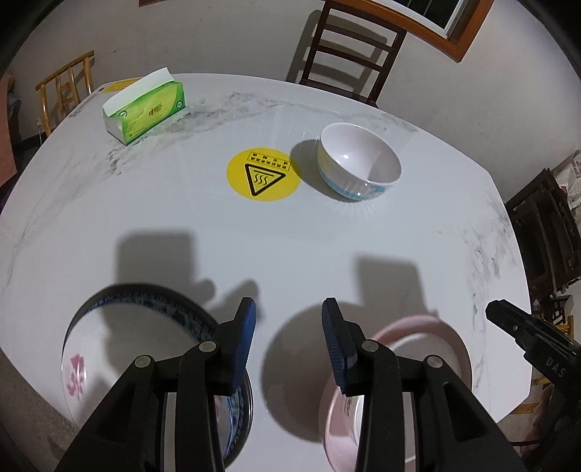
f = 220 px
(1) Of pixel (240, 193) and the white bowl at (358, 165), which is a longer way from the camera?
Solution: The white bowl at (358, 165)
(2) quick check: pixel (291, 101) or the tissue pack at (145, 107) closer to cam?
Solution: The tissue pack at (145, 107)
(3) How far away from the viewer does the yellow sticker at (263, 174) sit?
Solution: 27.9 centimeters
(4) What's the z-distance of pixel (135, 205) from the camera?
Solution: 22.7 centimeters
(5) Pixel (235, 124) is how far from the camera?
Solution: 31.8 centimeters
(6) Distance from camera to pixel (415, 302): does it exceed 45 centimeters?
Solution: No
